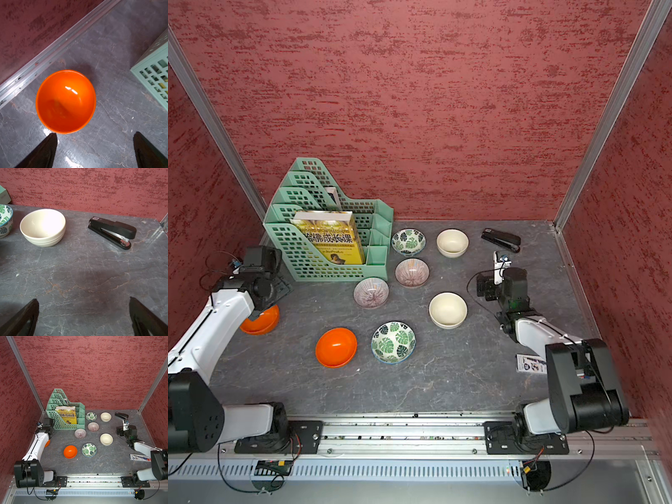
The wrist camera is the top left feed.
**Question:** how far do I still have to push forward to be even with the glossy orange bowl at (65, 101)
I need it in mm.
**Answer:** 115 mm

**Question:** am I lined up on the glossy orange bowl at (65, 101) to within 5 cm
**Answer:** Nope

